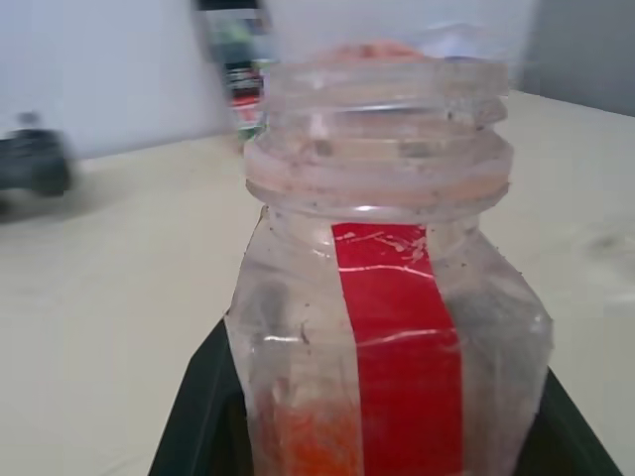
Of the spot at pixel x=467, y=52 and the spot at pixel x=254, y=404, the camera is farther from the spot at pixel x=467, y=52.
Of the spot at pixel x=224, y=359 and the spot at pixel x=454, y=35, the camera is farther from the spot at pixel x=454, y=35.
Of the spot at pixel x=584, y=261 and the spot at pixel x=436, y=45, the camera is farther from the spot at pixel x=436, y=45.
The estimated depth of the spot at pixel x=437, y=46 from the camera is 0.64 m.
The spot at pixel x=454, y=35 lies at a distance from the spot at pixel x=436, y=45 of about 0.06 m.
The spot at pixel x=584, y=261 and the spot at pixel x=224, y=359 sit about 0.29 m from each other.
